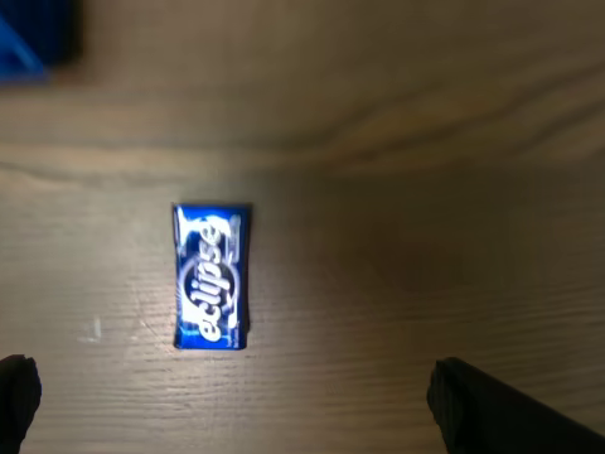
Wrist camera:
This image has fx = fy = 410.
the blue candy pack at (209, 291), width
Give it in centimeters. Approx. 3.6 centimeters.
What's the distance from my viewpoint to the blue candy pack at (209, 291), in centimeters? Approx. 21.2 centimeters.
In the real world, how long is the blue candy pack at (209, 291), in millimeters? Approx. 75 millimeters.
